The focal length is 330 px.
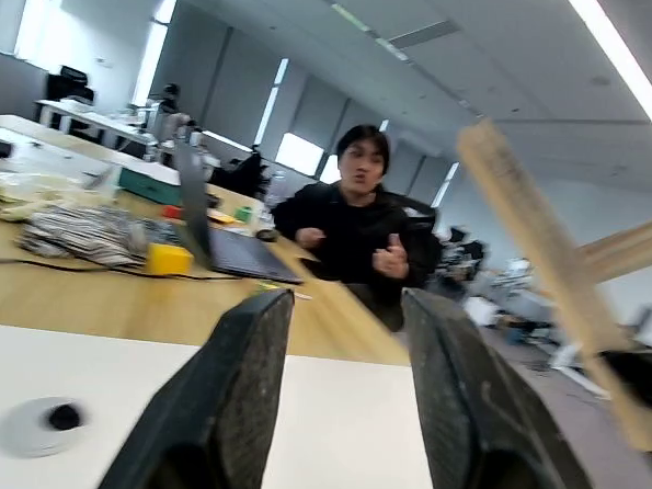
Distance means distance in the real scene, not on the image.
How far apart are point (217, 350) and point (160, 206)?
101.5 cm

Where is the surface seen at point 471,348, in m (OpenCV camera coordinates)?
(0.029, 0.020, 0.063)

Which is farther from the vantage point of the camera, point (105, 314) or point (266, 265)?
point (266, 265)

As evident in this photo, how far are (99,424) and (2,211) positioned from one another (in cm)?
48.7

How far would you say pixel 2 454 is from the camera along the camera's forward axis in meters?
0.217

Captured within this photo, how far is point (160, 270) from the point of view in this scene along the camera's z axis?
57.9 centimetres

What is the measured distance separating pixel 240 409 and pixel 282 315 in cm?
3.1

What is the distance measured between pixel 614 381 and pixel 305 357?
14.16 inches

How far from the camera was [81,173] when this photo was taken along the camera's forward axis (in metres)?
0.936

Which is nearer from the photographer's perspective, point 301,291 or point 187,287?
point 187,287

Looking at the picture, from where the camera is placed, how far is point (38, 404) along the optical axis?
26.2 centimetres

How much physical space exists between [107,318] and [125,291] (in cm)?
8.0

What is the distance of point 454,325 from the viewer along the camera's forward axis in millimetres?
69

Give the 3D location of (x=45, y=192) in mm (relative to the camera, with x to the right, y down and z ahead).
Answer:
(-530, -97, 658)

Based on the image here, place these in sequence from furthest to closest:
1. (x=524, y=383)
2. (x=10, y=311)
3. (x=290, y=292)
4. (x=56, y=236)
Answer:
(x=56, y=236)
(x=10, y=311)
(x=290, y=292)
(x=524, y=383)

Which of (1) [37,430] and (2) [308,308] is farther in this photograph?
(2) [308,308]

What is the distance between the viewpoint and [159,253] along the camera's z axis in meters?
0.569

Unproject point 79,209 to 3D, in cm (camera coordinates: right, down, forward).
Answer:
(-42.3, -5.8, 59.6)

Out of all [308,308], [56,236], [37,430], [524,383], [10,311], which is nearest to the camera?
[524,383]

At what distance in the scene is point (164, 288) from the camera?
538 millimetres

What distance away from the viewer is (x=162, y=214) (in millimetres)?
896

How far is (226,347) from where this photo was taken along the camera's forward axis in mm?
66

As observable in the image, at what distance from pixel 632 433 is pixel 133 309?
51.8 cm
